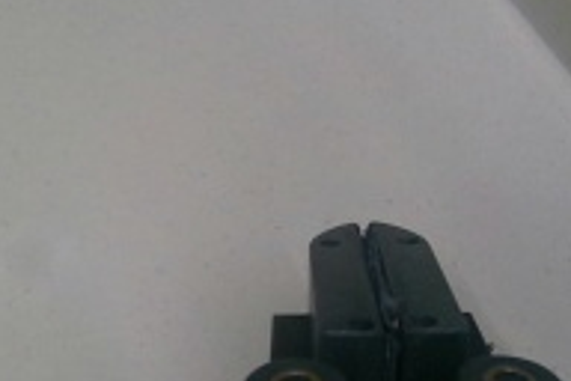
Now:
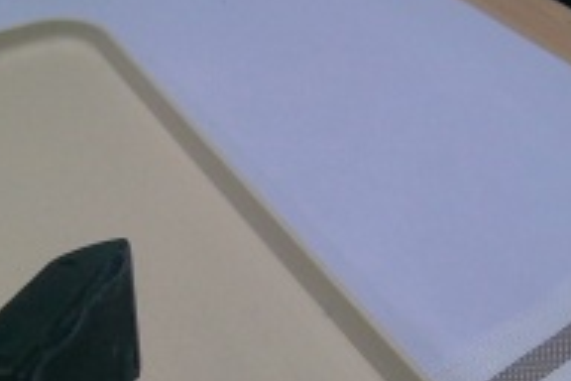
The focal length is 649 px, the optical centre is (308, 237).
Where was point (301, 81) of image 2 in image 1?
out of view
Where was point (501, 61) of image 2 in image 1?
out of view
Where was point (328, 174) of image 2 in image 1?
out of view
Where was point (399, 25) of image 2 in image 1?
out of view
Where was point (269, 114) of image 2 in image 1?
out of view
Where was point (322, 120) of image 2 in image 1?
out of view
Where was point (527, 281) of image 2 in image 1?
out of view
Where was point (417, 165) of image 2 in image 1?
out of view
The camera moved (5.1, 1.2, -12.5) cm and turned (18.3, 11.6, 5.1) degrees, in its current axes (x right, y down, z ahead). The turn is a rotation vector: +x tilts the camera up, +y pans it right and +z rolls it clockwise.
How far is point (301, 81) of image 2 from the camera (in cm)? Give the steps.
Match in image 1: out of view, so can't triangulate
Estimated depth ~ 37.3 cm
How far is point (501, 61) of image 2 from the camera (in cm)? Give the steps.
Match in image 1: out of view, so can't triangulate
Estimated depth ~ 40.5 cm
